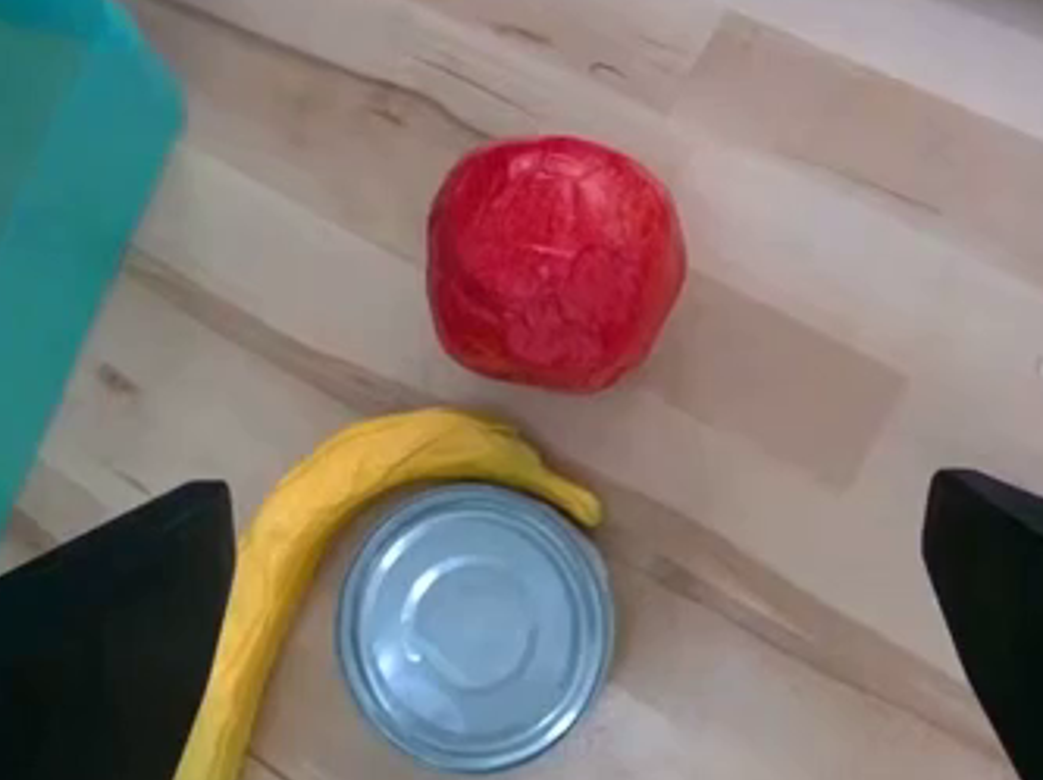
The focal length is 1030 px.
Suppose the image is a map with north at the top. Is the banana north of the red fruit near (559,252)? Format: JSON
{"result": "no"}
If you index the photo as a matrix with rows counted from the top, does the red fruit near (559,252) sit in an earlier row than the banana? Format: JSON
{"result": "yes"}
